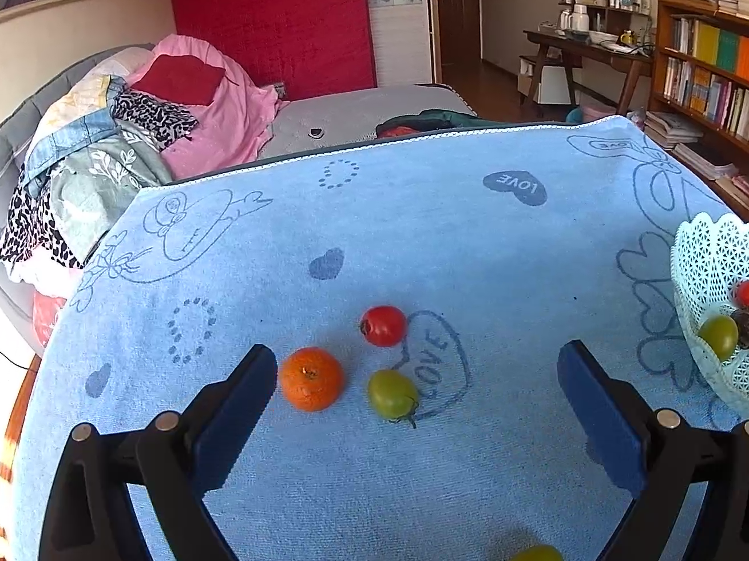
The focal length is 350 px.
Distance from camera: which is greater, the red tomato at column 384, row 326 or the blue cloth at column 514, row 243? The blue cloth, I'd say.
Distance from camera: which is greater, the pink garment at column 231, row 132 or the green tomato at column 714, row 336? The pink garment, I'd say.
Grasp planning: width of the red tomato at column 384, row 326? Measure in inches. Close to 1.2 inches.
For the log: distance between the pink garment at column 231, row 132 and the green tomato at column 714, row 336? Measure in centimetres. ~159.6 centimetres
